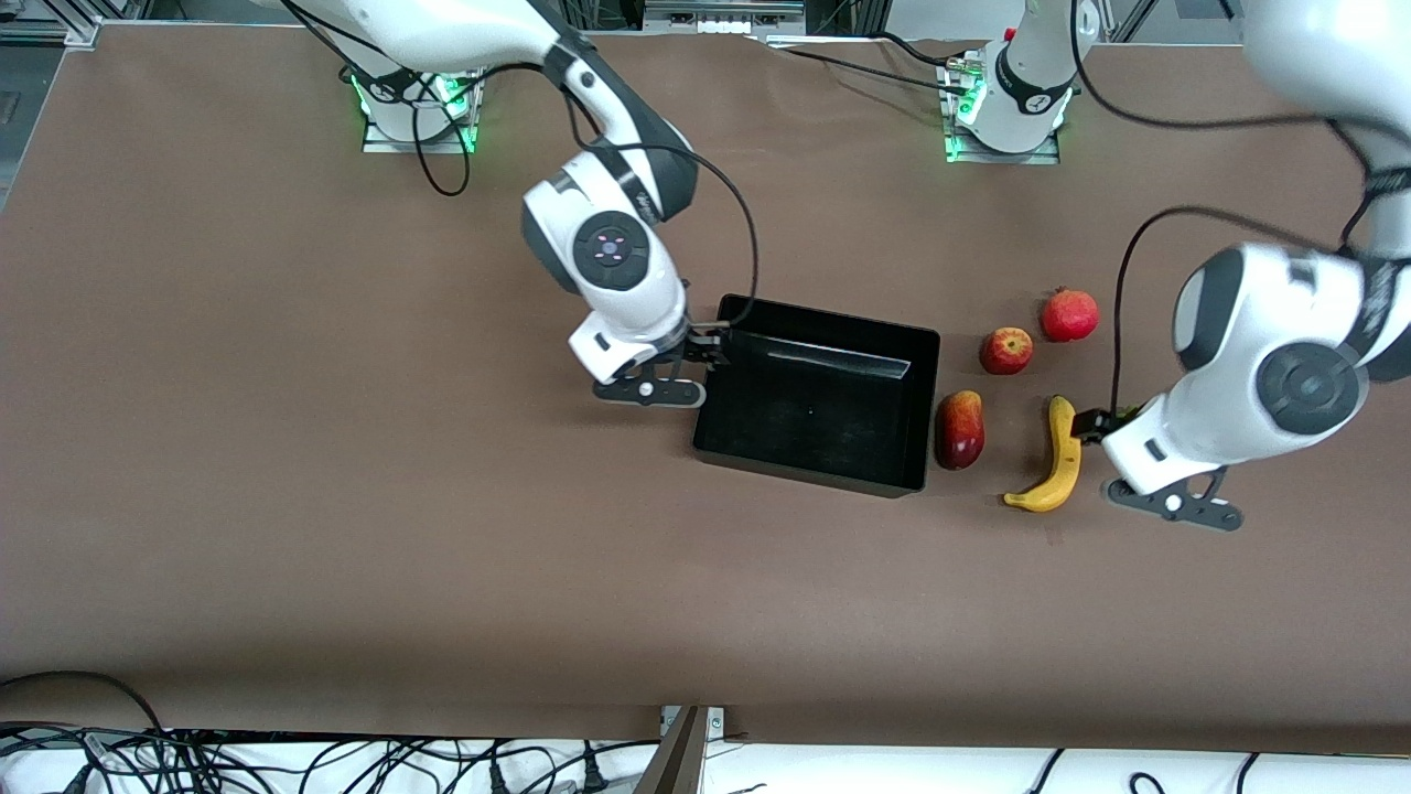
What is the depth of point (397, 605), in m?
1.01
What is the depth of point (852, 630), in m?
1.00
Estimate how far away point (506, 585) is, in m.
1.02
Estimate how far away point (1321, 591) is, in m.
1.02
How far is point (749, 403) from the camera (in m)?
1.10
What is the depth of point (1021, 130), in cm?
121.6
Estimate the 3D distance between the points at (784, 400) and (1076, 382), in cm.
45.8
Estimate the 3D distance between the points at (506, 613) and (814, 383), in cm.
56.4
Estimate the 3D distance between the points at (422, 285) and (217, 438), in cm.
38.1
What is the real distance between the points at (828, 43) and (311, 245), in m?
0.98
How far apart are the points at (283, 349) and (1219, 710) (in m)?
1.46
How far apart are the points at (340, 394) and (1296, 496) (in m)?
1.45
